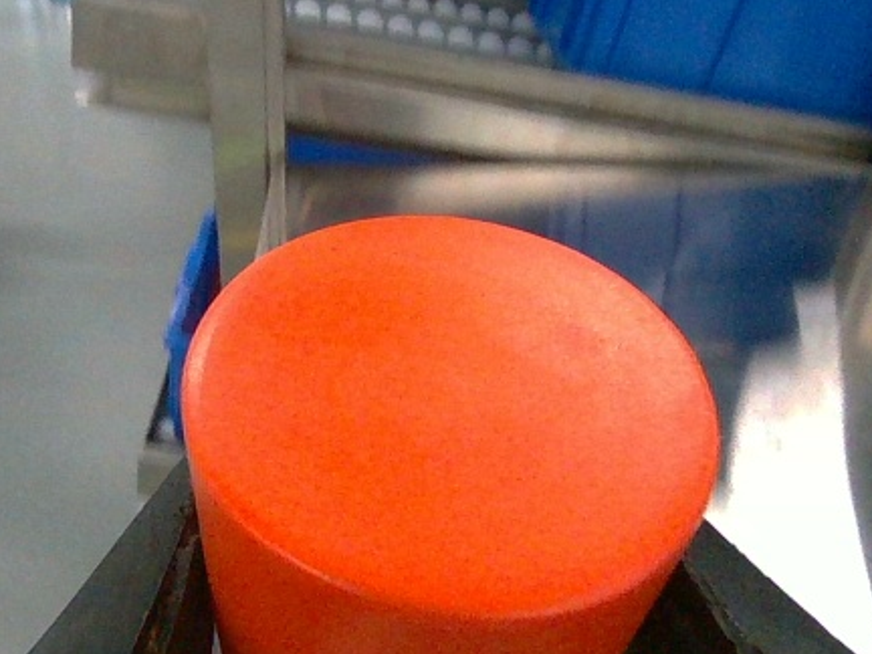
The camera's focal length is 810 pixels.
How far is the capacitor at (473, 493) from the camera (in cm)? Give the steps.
Real size ≈ 4.2 cm
Edge pixels: (194, 493), (711, 493)
Apparent size = 711 − 194 = 517 px
Depth = focal length × real size / apparent size = 810 × 4.2 / 517 = 6.6 cm
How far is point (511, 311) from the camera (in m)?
0.072
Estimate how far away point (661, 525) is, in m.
0.062
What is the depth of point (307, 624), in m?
0.064
